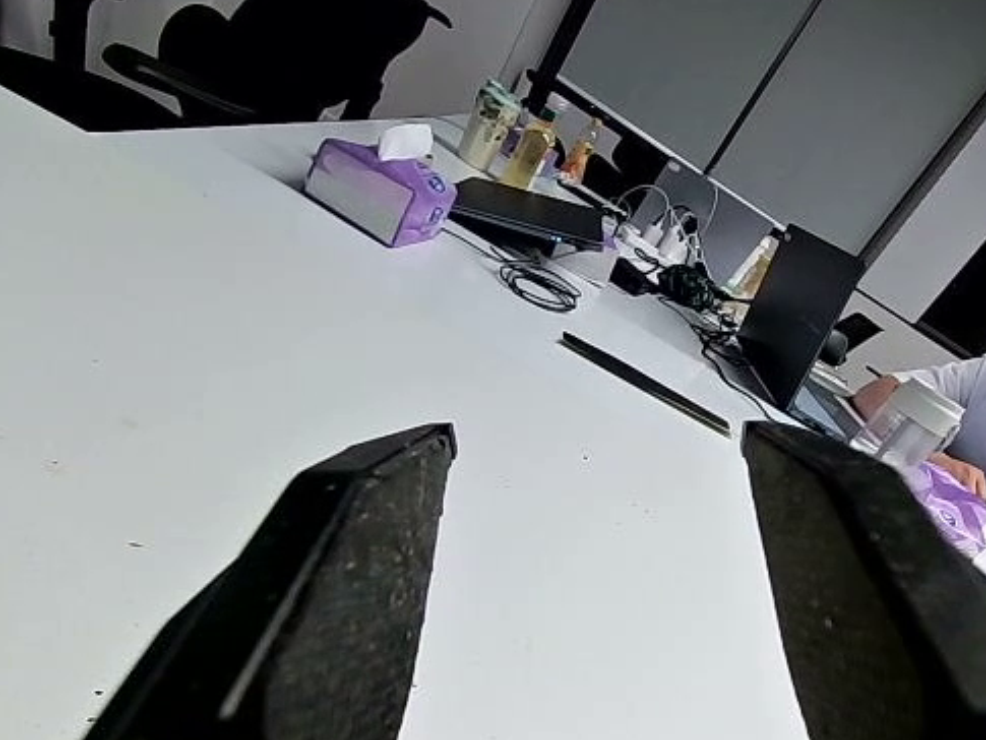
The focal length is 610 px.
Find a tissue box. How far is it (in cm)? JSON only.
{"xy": [395, 198], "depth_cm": 53.8}
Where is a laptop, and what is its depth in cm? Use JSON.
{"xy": [509, 216], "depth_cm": 77.5}
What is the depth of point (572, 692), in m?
0.255
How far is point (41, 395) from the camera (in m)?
0.230
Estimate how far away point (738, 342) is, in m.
1.121
